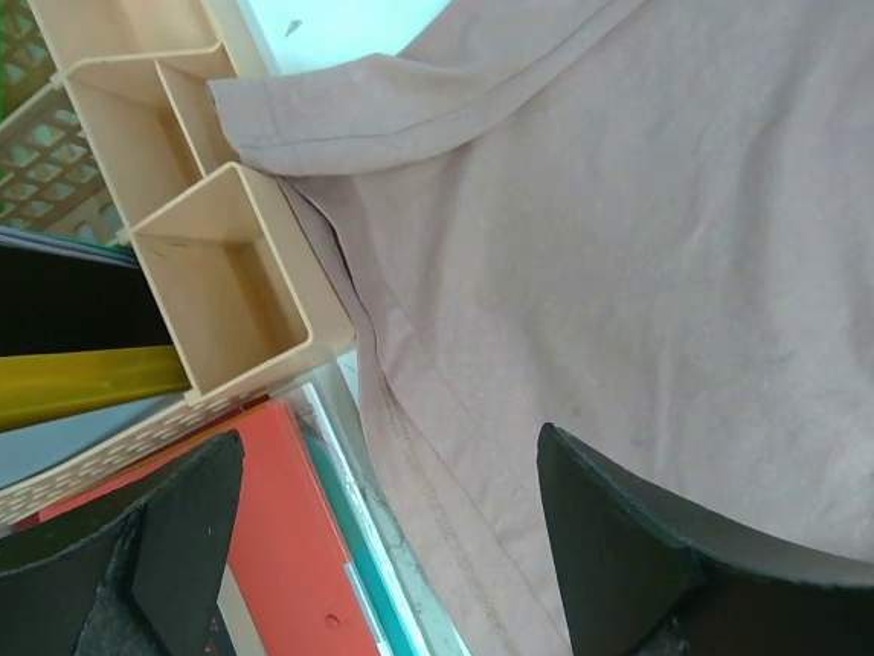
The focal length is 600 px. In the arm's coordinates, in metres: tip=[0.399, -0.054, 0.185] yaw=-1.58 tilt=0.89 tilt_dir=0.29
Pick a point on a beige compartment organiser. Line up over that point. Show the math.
Beige compartment organiser: pixel (255, 316)
Spot straight below the gripper: (504, 389)
Gap right in the image ~ -0.133 m
Gap up in the image ~ 0.039 m
Image right, in the arm's axes = (cos(yaw), sin(yaw)) = (cos(-1.58), sin(-1.58)) = (-0.009, -1.000)
Image up, in the arm's axes = (-sin(yaw), cos(yaw)) = (1.000, -0.009)
Move = gap right * image right + gap up * image up = -0.133 * (-0.009, -1.000) + 0.039 * (1.000, -0.009) = (0.040, 0.133) m
New position = tip + move = (0.399, -0.054) + (0.040, 0.133) = (0.439, 0.079) m
Distance to move = sqrt(0.040**2 + 0.133**2) = 0.139 m
Lined up already (within 0.02 m)? 0.139 >= 0.02, so no
